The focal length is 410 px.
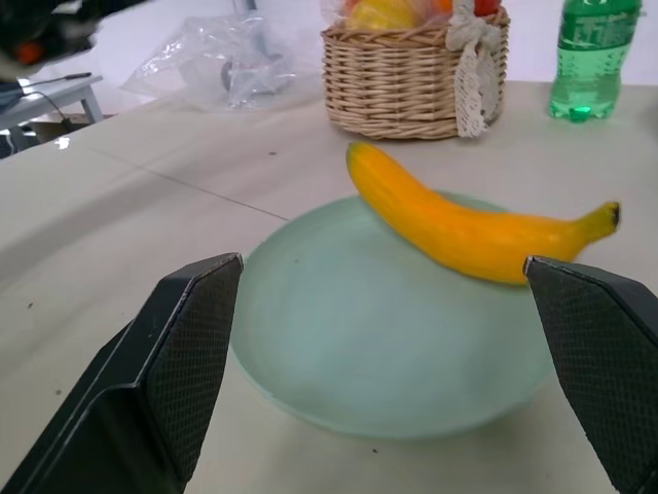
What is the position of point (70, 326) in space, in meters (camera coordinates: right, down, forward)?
(-0.175, 0.056, 0.279)

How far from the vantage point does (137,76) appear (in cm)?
65.7

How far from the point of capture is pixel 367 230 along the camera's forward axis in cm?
30.0

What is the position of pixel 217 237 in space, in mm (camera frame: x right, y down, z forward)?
(-89, -7, 342)

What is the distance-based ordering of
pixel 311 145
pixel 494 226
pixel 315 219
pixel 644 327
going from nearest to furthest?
pixel 644 327
pixel 494 226
pixel 315 219
pixel 311 145

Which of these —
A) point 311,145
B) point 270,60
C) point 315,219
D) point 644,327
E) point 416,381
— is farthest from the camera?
point 270,60

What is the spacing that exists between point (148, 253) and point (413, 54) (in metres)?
0.29

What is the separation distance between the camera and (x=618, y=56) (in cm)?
37.6

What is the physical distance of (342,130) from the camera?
0.50 m

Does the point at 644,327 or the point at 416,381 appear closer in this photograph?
the point at 644,327

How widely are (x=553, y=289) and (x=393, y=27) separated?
36.0 centimetres

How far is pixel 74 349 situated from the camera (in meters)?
0.26

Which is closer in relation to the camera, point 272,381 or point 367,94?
point 272,381

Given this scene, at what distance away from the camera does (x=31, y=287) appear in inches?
12.84

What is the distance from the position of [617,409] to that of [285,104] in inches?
23.57

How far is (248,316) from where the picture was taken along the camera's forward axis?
0.24 m

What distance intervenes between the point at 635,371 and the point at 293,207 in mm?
313

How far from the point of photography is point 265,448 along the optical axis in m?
0.18

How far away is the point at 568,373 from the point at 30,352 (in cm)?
30.6

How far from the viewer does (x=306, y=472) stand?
169 millimetres

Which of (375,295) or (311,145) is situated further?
(311,145)

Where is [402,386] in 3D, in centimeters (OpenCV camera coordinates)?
(3.8, 6.6, 19.2)

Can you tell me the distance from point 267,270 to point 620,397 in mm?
229
